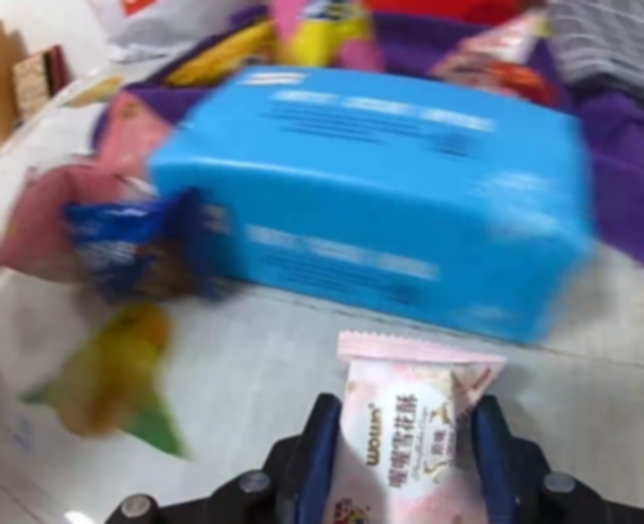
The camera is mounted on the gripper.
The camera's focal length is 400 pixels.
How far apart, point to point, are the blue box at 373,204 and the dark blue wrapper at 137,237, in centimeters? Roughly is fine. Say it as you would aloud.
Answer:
Nine centimetres
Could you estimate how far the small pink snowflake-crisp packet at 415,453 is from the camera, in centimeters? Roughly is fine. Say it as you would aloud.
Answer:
Nine centimetres
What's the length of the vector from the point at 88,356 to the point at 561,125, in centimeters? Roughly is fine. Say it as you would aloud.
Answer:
Twenty-two centimetres
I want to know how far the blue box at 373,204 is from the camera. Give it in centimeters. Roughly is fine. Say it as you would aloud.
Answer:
Twelve centimetres
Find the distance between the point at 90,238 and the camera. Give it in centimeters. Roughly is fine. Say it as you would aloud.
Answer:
Fourteen centimetres
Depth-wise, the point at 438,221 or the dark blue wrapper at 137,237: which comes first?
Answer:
The point at 438,221
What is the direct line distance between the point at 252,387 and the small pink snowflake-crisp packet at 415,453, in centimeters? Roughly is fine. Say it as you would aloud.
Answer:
Seven centimetres
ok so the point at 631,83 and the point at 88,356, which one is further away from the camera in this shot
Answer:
The point at 631,83
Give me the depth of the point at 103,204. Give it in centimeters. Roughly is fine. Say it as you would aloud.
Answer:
Fourteen centimetres
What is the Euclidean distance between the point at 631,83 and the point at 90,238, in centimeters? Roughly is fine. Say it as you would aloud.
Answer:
Thirty-five centimetres
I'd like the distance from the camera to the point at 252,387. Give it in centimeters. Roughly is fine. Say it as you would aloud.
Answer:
Fourteen centimetres
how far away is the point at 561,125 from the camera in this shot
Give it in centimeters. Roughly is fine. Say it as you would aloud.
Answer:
Fourteen centimetres
